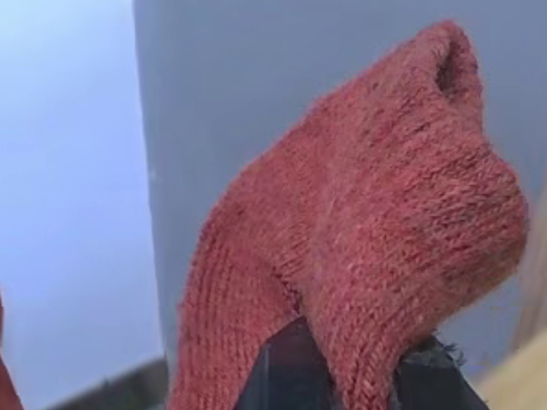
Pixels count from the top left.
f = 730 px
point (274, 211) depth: 115 millimetres
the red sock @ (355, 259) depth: 82 millimetres
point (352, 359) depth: 72 millimetres
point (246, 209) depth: 121 millimetres
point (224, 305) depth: 111 millimetres
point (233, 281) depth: 112 millimetres
